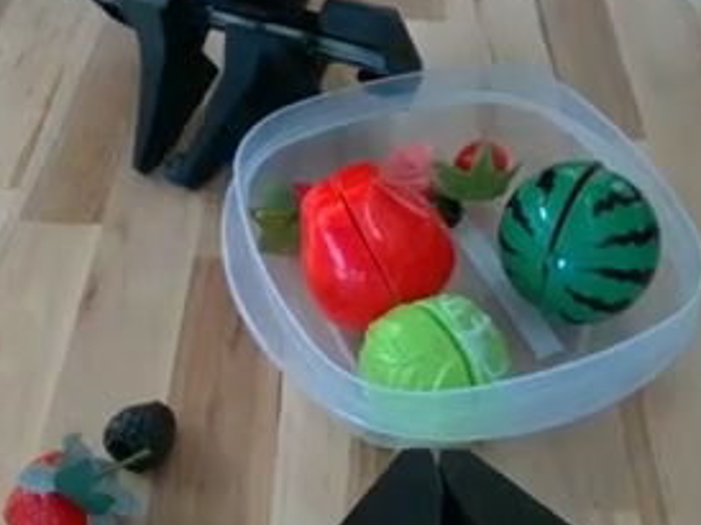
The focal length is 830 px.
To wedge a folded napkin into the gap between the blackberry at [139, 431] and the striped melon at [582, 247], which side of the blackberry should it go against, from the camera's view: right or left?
Right.
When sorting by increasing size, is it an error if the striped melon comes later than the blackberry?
No.
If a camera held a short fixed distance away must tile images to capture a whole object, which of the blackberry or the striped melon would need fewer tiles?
The blackberry.
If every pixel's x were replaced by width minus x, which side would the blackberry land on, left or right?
Right.
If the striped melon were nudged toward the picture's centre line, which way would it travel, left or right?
Left.
